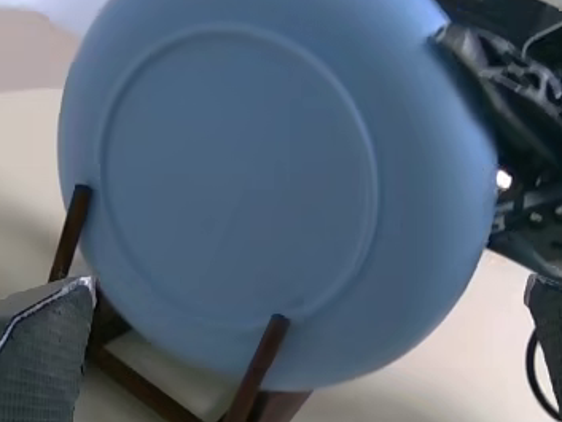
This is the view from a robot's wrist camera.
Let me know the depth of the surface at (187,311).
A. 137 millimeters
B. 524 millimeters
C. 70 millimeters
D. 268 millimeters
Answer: D.
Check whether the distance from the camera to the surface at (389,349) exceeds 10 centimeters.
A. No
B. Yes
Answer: B.
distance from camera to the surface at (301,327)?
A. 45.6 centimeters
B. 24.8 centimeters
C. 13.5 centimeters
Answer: B.
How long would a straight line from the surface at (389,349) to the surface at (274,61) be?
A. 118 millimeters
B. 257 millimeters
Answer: A.
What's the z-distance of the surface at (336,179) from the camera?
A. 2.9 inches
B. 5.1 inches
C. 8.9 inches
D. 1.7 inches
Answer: C.
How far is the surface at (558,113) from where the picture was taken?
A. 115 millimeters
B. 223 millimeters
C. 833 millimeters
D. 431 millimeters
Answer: B.
